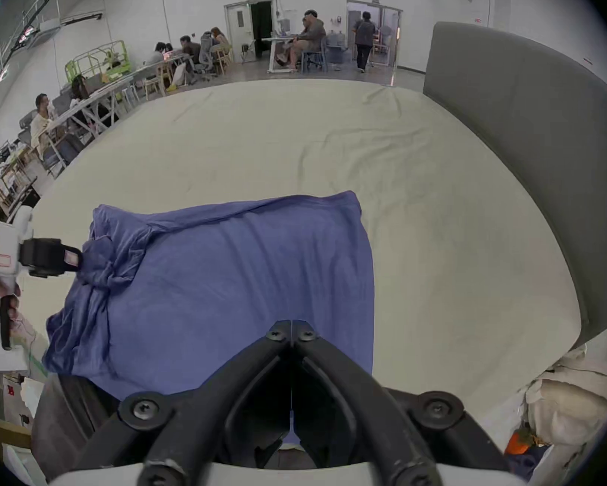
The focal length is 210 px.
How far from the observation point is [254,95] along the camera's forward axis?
782 mm

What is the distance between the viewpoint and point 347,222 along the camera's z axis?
344 mm

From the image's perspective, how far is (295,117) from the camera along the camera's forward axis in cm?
60.6

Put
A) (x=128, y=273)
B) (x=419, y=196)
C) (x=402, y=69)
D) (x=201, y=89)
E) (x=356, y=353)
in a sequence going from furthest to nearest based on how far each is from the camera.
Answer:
1. (x=402, y=69)
2. (x=201, y=89)
3. (x=419, y=196)
4. (x=128, y=273)
5. (x=356, y=353)

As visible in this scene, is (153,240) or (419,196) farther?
(419,196)

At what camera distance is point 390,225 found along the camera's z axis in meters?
0.34

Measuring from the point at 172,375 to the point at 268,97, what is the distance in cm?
96.4

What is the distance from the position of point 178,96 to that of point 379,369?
5.075 ft

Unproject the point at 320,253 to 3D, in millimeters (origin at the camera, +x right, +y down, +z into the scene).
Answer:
(25, 15, 310)

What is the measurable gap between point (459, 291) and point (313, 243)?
246 mm

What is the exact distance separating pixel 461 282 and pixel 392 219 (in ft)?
0.53

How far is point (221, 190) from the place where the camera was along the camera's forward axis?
39.3cm

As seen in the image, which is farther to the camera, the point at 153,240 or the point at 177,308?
the point at 153,240

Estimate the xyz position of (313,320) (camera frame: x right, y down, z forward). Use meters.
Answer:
(0.013, 0.097, 0.255)

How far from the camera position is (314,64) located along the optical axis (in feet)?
11.29

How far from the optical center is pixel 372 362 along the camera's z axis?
22.2 cm

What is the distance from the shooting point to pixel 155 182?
16.55 inches

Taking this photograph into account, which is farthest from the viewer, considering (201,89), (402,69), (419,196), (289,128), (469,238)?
(402,69)

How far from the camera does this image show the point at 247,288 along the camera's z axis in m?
0.28

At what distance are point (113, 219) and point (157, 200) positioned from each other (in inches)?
4.26

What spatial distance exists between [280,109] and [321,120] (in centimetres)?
17.7

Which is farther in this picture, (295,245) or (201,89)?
(201,89)

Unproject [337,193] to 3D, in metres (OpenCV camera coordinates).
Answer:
(0.064, -0.093, 0.389)
